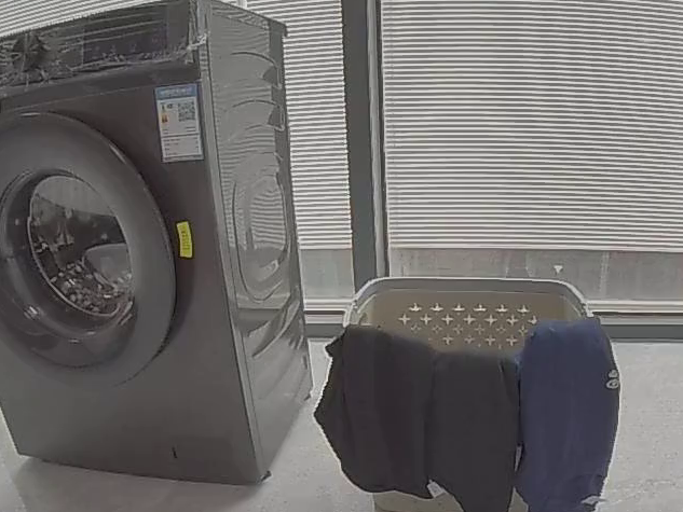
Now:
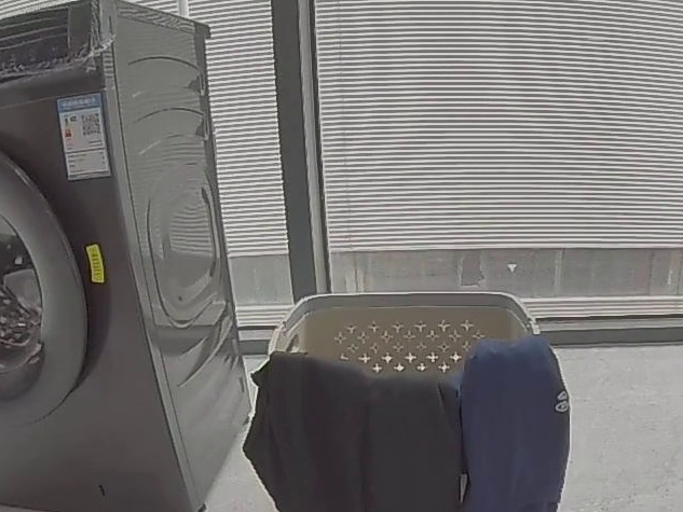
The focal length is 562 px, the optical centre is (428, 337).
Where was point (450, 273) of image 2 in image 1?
[504, 265]
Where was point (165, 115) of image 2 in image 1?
[249, 107]
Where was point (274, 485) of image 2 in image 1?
[343, 448]
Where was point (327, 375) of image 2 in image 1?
[397, 347]
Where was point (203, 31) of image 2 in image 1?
[277, 26]
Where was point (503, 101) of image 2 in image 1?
[559, 102]
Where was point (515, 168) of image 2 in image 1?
[569, 166]
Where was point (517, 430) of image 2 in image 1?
[571, 404]
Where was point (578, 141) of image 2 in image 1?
[631, 142]
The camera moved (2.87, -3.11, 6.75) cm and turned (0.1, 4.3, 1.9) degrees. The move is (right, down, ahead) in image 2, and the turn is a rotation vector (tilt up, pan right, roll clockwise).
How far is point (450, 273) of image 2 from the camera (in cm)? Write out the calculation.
Match in image 1: (504, 265)
Lens distortion: small
With the camera's turn undone = (504, 265) rotated by (-0.1, -4.3, -1.9) degrees = (459, 265)
Shift in x = 459 − 450 = 9 px, too small to triangulate
Depth ≈ 157.3 cm
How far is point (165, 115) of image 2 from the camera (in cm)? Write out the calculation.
Match in image 1: (249, 107)
Lens distortion: too large to triangulate
Depth ≈ 80.0 cm
